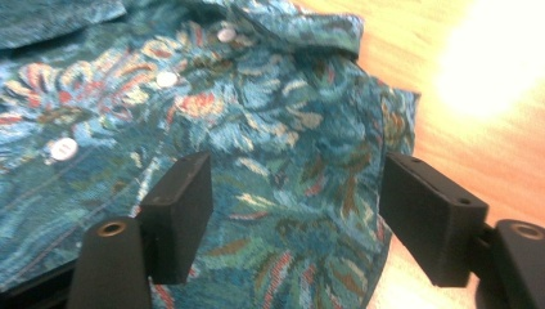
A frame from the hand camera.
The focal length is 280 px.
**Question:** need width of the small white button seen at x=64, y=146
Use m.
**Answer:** 0.014 metres

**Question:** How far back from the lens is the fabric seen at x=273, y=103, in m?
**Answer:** 0.168 metres

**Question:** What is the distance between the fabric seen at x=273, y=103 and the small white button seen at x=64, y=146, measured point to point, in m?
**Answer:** 0.117 metres

